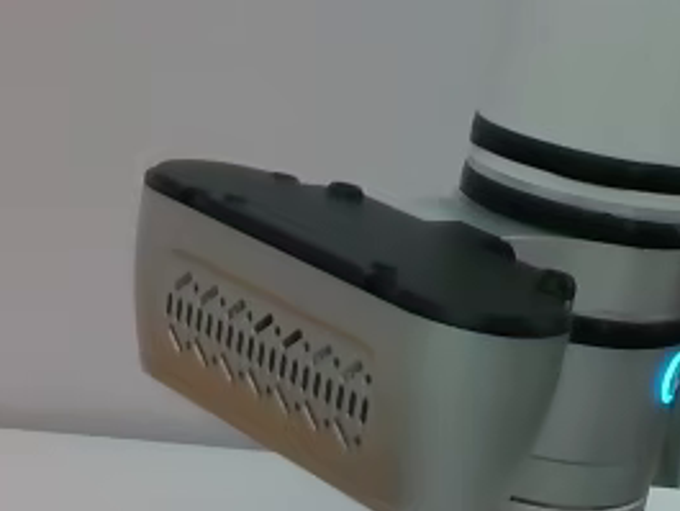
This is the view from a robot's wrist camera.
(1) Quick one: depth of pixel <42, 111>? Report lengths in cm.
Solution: Roughly 74.0 cm
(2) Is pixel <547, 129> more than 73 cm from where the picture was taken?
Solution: No
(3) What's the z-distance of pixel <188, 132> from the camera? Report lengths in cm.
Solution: Roughly 73.3 cm
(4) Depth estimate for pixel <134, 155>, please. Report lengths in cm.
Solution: Roughly 74.0 cm
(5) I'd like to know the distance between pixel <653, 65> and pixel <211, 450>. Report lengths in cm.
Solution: Roughly 47.3 cm
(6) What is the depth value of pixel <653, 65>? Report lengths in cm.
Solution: Roughly 32.3 cm
